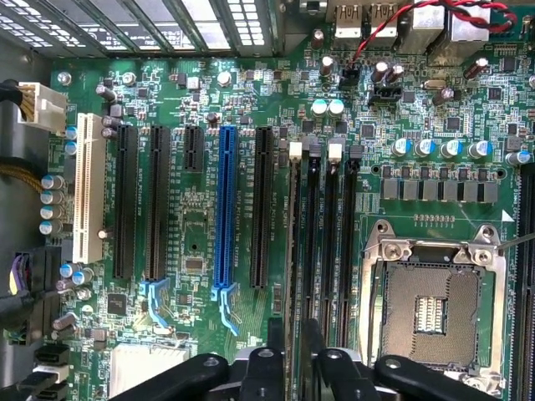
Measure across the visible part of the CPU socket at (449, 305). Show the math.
Actual size ≈ 7.8 cm
Endpoints: (360, 301), (505, 308)
Apparent size = √((505 − 360)² + (308 − 301)²) = 145 px
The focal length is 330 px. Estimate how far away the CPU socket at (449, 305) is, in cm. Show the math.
Distance = focal length × actual size ÷ apparent size = 330 × 7.8 ÷ 145 = 17.8 cm
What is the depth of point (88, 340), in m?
0.202
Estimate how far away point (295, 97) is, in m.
0.189
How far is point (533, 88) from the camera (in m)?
0.176
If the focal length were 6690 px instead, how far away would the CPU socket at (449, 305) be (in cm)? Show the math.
Distance = focal length × actual size ÷ apparent size = 6690 × 7.8 ÷ 145 = 359.9 cm
